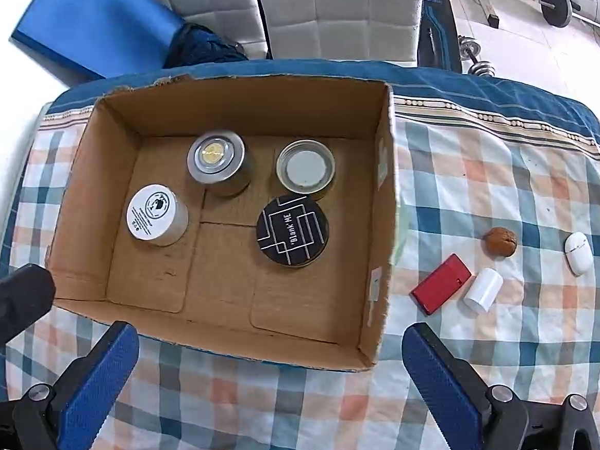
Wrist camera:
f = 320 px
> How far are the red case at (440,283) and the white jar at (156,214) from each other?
327 mm
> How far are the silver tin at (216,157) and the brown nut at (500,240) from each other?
336 mm
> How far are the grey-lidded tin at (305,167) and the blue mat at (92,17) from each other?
675 mm
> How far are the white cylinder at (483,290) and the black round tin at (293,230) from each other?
221 mm
